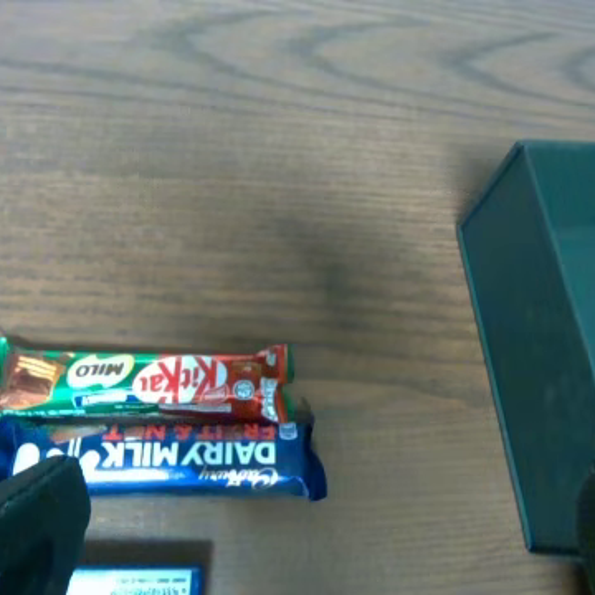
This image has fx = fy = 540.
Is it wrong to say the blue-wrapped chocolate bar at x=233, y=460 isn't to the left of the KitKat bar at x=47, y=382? no
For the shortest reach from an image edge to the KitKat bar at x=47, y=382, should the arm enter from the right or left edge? left
